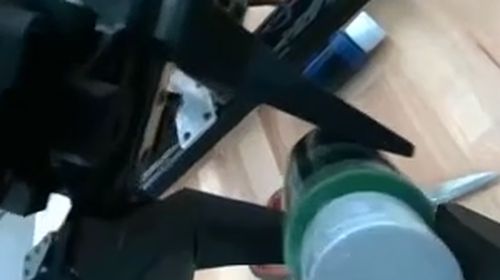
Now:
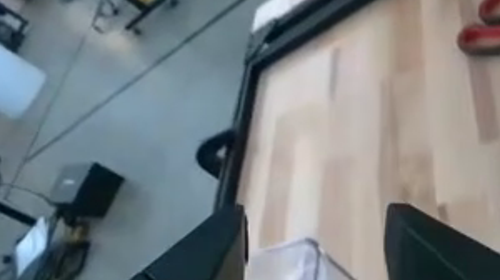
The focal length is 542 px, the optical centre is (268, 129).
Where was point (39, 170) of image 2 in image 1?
out of view
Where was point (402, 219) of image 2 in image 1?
on the gripper
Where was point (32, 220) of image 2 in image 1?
out of view
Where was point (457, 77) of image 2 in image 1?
out of view
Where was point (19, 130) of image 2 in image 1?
out of view
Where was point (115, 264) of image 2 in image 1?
out of view
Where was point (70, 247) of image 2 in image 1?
out of view
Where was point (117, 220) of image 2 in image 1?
out of view
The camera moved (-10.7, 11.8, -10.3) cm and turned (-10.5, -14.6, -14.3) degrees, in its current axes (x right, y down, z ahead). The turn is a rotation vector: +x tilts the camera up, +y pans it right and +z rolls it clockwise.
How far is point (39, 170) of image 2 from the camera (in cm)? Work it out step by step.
Same point in image 1: out of view, so can't triangulate
Depth by eye ≈ 458.1 cm
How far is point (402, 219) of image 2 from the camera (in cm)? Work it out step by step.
Same point in image 1: it moves with the camera, so can't triangulate
Depth by eye ≈ 9.7 cm
